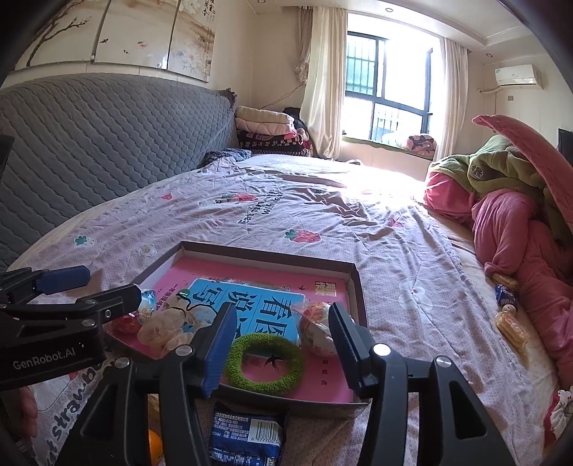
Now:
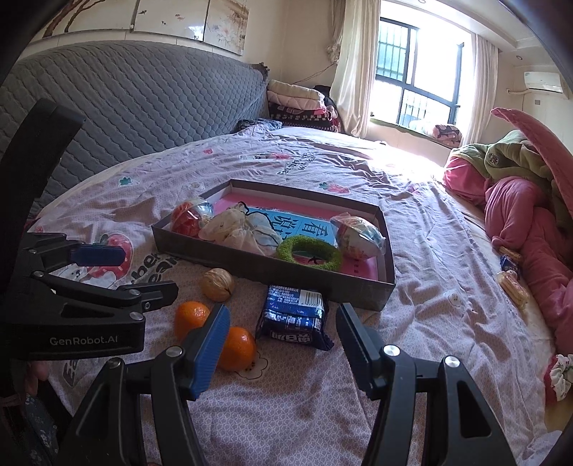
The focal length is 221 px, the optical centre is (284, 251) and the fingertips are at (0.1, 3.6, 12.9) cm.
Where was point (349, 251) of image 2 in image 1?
[315, 350]
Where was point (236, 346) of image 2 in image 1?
out of view
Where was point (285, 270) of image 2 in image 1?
[232, 394]
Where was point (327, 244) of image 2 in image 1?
[286, 343]
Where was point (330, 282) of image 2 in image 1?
[287, 404]
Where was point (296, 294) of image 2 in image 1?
[246, 425]
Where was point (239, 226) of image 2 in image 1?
[176, 332]
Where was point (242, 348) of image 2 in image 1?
out of view
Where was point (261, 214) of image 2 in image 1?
[207, 304]
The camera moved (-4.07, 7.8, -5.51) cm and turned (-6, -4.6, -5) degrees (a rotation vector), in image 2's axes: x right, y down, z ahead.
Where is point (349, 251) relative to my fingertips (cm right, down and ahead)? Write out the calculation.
Same point in image 1: (315, 350)
Lens distortion: too large to triangulate
Depth ≈ 25.8 cm
Right of the camera ≈ 7.9 cm
Down from the camera ≈ 0.0 cm
Offset = (right, down, depth) - fingertips = (7.9, 0.0, 25.8) - (0.1, 3.6, 12.9) = (7.8, -3.6, 12.9) cm
Between the fingers? no
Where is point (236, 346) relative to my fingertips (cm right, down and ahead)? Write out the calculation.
Same point in image 1: out of view, so can't triangulate
Depth ≈ 15.6 cm
Right of the camera ≈ -3.7 cm
Down from the camera ≈ 7.3 cm
Offset = (right, down, depth) - fingertips = (-3.7, 7.3, 15.6) - (0.1, 3.6, 12.9) = (-3.8, 3.7, 2.7) cm
Between the fingers? no
